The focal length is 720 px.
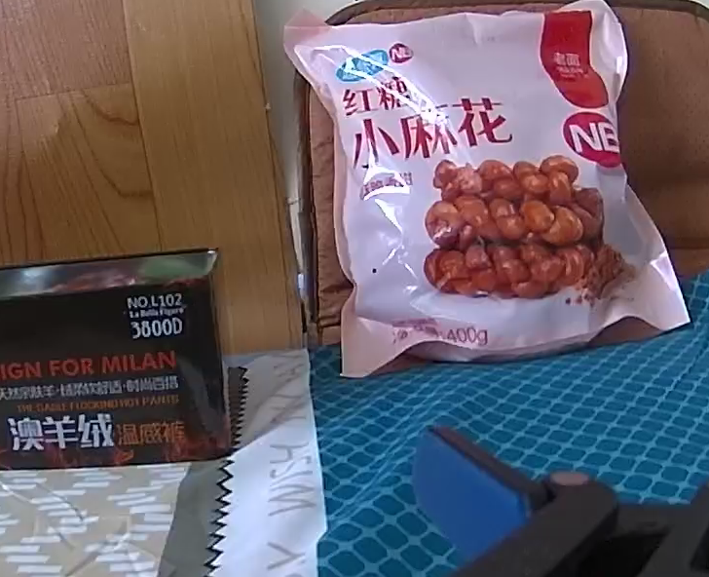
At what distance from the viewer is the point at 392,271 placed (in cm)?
37.5

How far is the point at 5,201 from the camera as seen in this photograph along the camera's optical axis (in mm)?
437

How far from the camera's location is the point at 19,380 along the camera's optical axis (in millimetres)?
276

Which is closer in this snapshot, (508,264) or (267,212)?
(508,264)

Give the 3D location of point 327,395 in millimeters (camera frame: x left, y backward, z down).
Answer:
(12, -356, 52)

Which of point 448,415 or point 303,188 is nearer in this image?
point 448,415

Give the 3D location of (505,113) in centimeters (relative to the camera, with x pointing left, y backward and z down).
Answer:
(-8.6, -38.6, -9.3)

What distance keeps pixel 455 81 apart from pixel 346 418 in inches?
7.65

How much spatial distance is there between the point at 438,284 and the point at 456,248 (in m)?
0.021

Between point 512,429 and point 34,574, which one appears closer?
point 34,574

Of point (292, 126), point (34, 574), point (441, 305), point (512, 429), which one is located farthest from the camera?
point (292, 126)

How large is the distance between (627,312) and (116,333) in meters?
0.266

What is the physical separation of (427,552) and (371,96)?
26.1cm

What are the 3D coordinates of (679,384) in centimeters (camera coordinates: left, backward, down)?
(-15.3, -31.2, 4.4)

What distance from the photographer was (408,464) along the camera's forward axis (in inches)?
10.11

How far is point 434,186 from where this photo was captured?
37.5 centimetres

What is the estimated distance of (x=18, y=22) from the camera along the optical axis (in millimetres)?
417

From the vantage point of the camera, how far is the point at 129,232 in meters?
0.454

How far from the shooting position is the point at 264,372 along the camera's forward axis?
1.343ft

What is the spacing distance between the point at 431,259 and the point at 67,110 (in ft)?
0.821

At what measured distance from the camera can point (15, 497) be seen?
0.852ft

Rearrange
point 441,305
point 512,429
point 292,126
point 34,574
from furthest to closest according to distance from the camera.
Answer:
1. point 292,126
2. point 441,305
3. point 512,429
4. point 34,574

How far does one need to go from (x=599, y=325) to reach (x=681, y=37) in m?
0.243
